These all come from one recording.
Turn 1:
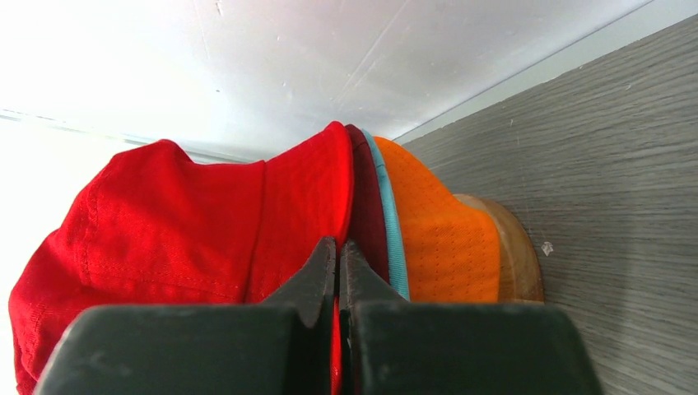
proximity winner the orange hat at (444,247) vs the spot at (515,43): orange hat at (444,247)
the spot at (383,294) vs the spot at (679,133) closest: spot at (383,294)
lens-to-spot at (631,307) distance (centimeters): 15.2
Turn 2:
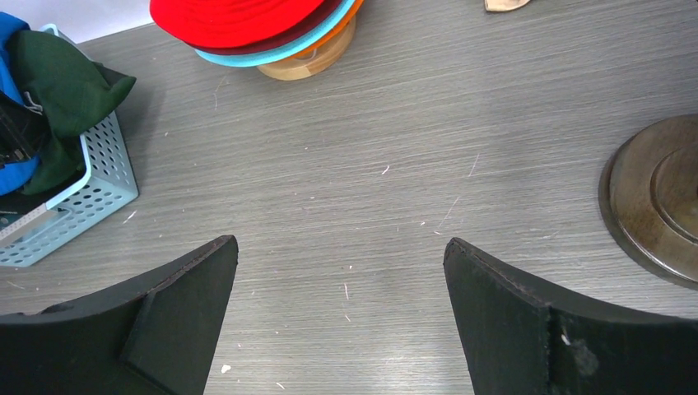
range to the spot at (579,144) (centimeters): 34.9
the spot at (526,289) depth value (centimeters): 8.8
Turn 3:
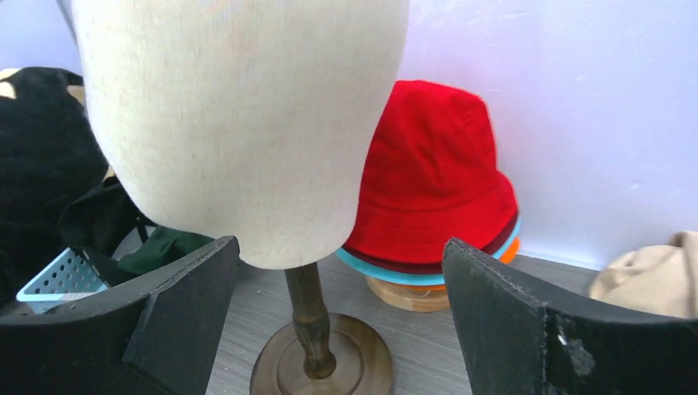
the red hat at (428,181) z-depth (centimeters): 34.8
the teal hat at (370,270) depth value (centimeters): 39.8
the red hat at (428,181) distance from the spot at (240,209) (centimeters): 20.3
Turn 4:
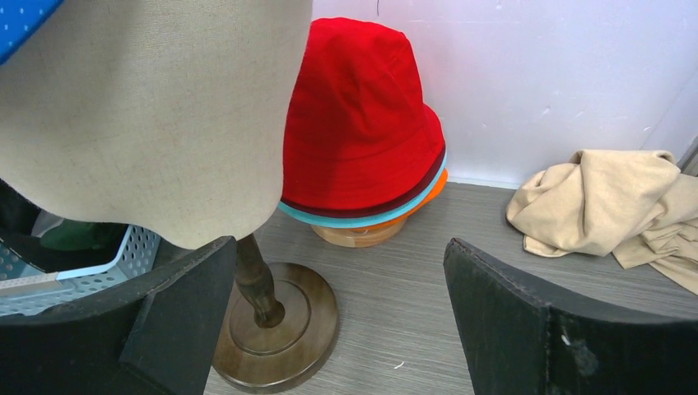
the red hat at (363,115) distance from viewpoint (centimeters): 34.5
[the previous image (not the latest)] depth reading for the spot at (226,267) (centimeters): 13.6
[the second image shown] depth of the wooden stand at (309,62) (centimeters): 43.1
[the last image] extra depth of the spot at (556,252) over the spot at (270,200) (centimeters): 20.0
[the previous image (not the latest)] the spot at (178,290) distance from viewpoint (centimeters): 9.6
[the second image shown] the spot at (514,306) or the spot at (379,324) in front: spot at (514,306)
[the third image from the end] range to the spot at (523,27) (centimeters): 40.1
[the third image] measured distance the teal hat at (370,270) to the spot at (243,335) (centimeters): 19.1
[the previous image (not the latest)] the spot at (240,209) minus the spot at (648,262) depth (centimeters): -20.4
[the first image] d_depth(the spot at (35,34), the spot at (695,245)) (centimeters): 22.5
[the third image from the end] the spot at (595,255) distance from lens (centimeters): 31.7
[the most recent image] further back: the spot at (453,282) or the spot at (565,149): spot at (565,149)
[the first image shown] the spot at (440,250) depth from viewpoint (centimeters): 15.7
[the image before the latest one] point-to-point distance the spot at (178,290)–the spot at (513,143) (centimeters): 49.1
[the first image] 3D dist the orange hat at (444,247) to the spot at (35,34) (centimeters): 45.4
